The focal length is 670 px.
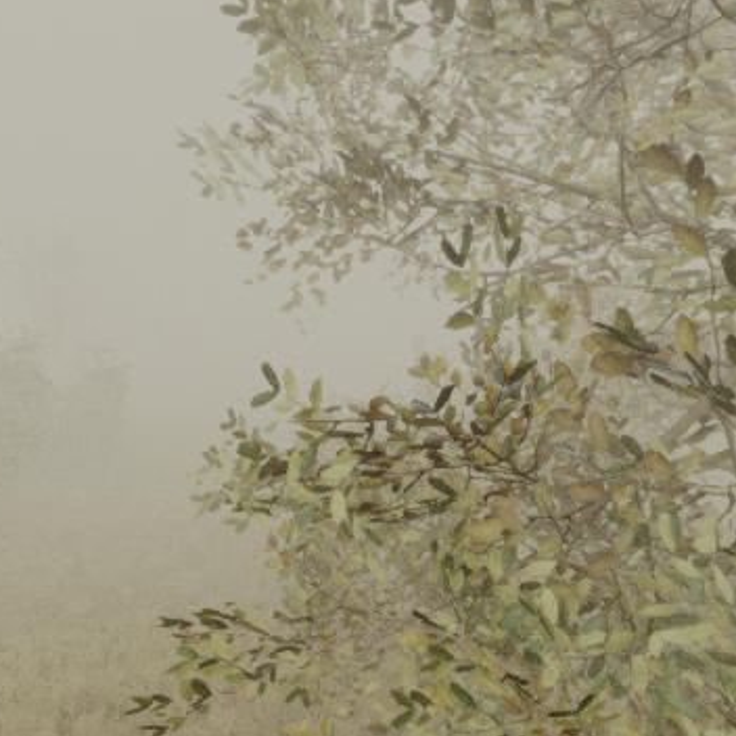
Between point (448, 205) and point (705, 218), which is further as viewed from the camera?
point (705, 218)

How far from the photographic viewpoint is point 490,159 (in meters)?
5.85

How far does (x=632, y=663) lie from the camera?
418 centimetres

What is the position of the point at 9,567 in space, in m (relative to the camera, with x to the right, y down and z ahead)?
(-9.21, 5.10, 15.99)

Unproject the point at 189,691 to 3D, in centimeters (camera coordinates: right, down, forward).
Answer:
(-110, 193, 393)

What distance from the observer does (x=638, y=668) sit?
434cm

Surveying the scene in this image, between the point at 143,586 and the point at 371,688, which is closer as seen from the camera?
the point at 371,688

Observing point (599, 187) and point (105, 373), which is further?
point (105, 373)

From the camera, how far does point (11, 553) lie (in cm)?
1628

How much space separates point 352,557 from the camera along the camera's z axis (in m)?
4.39

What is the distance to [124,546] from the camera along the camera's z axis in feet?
57.9

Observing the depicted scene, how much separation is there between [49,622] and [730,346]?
13.6 m

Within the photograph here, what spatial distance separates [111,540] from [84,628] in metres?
5.82

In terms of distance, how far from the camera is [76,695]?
1069 centimetres

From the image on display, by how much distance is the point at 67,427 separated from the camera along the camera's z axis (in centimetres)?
2354

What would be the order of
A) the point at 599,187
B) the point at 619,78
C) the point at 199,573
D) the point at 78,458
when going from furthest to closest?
the point at 78,458 → the point at 199,573 → the point at 599,187 → the point at 619,78

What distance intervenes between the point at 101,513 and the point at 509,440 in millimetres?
18509

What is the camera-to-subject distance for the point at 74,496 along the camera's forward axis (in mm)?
21468

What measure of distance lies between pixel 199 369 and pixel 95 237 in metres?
17.2

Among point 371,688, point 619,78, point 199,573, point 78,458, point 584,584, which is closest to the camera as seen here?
point 619,78

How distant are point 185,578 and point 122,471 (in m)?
9.87
